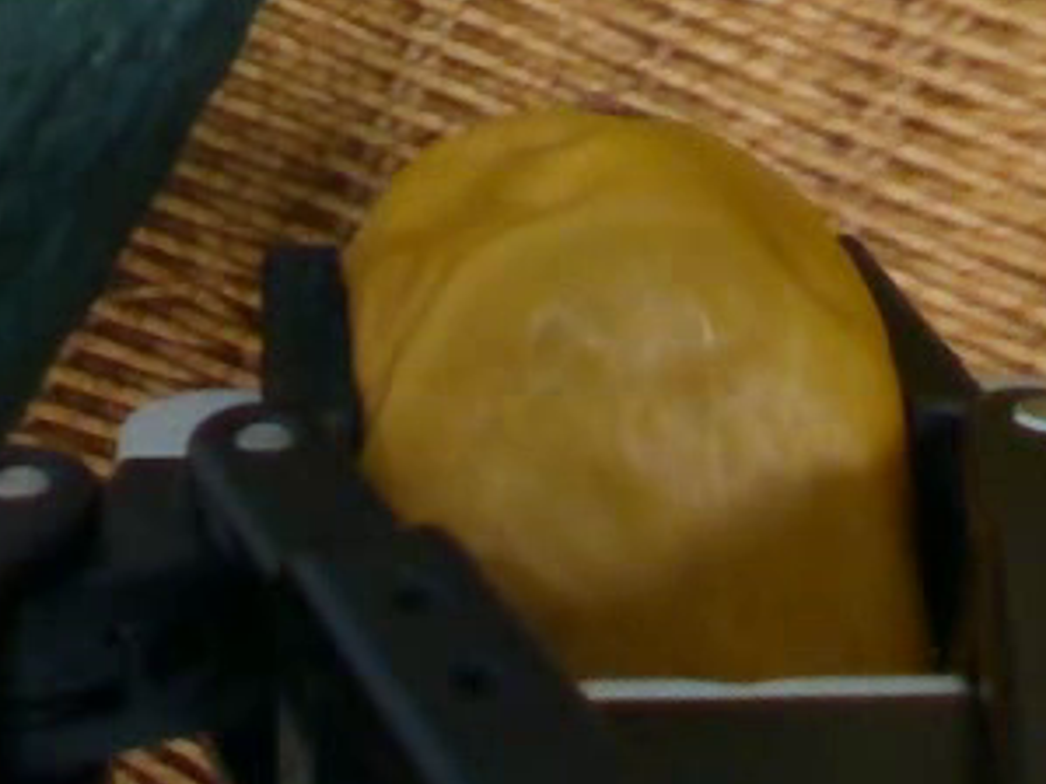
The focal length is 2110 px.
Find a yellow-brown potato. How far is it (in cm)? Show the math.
Location: (634, 390)
Edge pixels: (361, 423), (894, 374)
Size in the image = sqrt((894 - 361)^2 + (423 - 374)^2) = 535 px
Real size: about 4.0 cm
Distance from the camera = focal length * real size / size in the image = 2110 * 4.0 / 535 = 15.8 cm
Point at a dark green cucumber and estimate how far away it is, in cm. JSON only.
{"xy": [120, 43], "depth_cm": 24.3}
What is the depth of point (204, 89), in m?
0.26
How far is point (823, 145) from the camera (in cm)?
27.3
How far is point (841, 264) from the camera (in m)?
0.17
